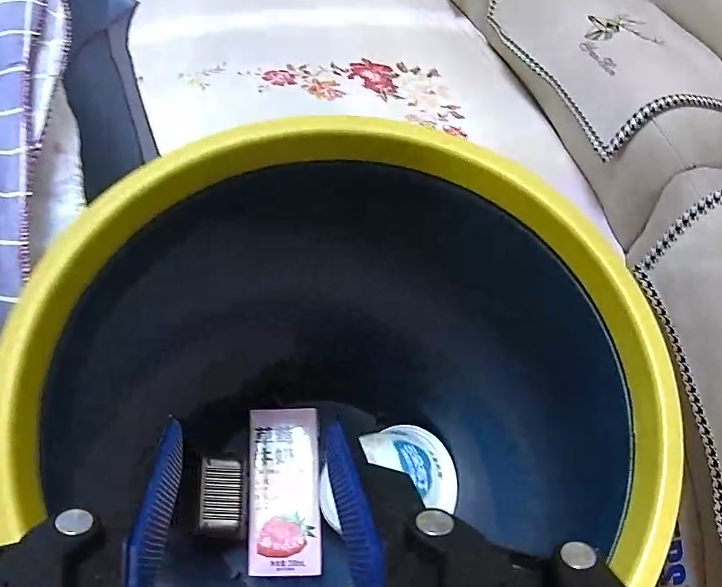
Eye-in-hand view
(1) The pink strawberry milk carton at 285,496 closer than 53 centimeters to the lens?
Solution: yes
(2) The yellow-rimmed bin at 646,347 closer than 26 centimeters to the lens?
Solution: yes
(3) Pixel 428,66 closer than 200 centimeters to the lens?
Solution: yes
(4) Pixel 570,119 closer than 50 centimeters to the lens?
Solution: no
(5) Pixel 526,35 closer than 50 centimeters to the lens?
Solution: no
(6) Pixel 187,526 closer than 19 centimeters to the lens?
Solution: no
